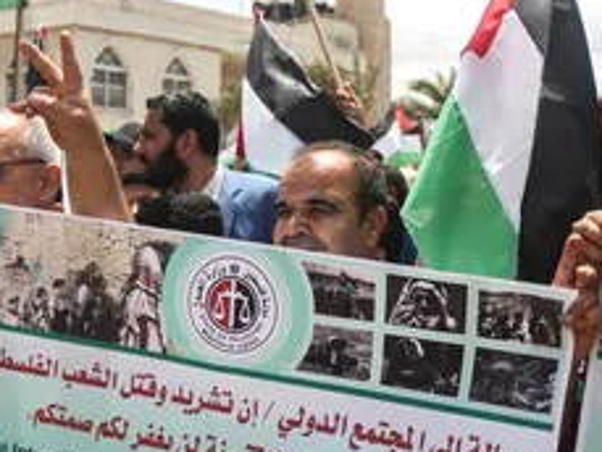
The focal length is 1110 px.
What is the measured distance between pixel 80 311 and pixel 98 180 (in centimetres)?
38

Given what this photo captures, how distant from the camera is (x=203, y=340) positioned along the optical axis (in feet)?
8.55

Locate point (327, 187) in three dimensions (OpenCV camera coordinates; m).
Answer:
(0.07, -0.09, 2.72)

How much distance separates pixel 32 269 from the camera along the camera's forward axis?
9.35 ft

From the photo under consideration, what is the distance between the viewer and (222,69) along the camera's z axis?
145 ft

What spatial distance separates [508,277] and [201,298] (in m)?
0.73

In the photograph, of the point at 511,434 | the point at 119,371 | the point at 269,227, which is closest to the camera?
the point at 511,434

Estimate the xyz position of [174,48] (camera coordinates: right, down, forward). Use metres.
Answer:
(-4.52, -6.41, 40.43)

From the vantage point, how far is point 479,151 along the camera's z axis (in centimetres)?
269

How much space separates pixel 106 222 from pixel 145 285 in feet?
0.60

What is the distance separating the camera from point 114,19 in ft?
125

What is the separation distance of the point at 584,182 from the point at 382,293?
0.60m

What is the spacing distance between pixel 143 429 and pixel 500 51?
1.27 metres

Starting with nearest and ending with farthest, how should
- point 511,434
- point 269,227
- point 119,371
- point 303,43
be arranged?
point 511,434 → point 119,371 → point 269,227 → point 303,43

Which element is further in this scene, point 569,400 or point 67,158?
point 67,158

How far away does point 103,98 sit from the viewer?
38364 mm

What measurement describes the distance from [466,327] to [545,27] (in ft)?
2.72

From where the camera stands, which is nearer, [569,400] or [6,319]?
[569,400]

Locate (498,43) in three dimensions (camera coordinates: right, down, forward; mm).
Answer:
(492, -456, 2734)

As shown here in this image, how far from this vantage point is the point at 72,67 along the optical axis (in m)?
2.84

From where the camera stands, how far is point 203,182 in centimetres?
518

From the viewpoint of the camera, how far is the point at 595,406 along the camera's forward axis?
90.5 inches

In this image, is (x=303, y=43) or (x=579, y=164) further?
(x=303, y=43)
